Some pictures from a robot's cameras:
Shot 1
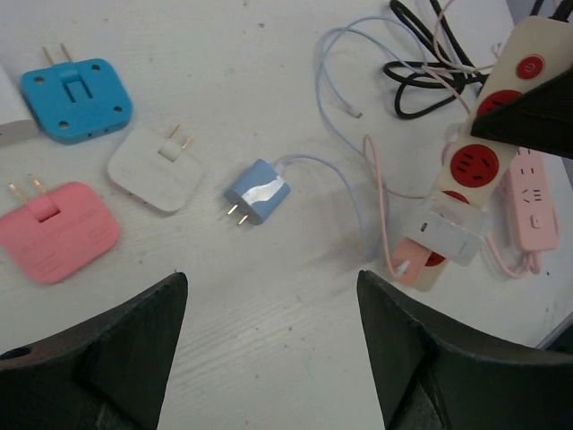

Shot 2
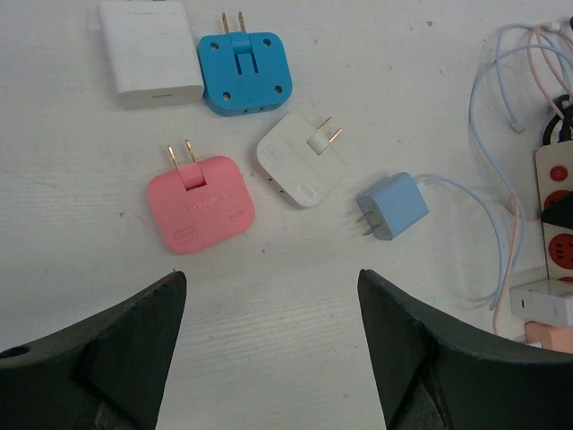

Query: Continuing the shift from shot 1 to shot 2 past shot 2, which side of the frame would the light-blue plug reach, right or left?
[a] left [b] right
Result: b
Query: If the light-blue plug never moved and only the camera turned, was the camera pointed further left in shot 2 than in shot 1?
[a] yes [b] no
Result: a
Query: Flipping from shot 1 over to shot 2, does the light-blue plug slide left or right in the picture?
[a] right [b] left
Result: a
